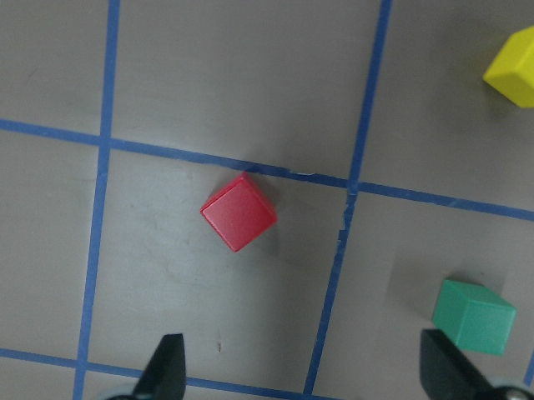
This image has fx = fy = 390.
Q1. Looking at the image, how far left or right of the fingertips is the red block in centimetres?
A1. Left by 3.9 centimeters

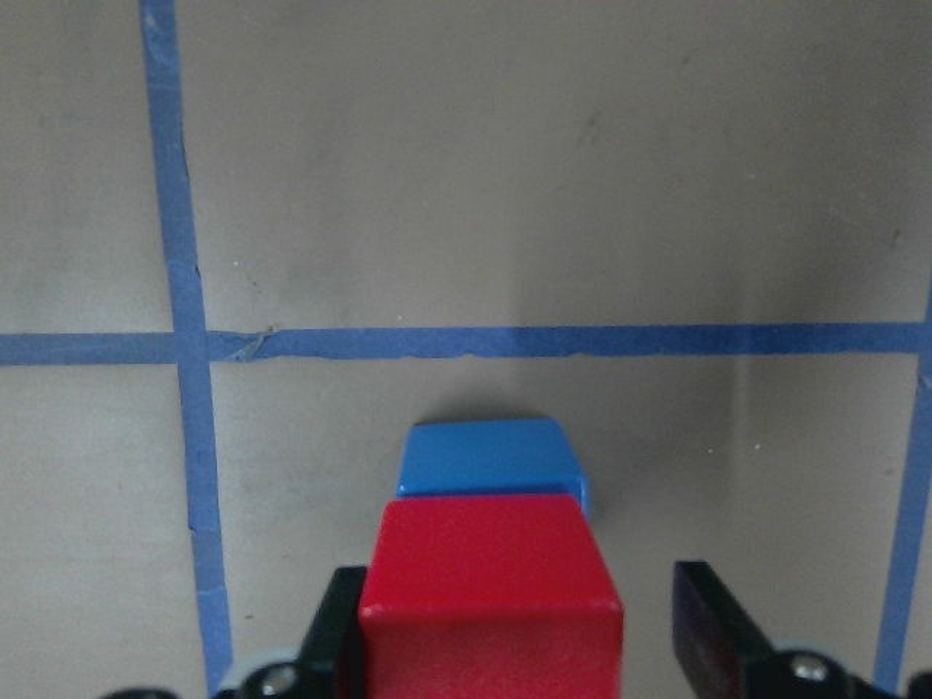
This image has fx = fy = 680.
Q2. Looking at the image, how far left or right of the fingertips is the red block at (x=490, y=603) in centimetres?
A2. Left by 0.8 centimeters

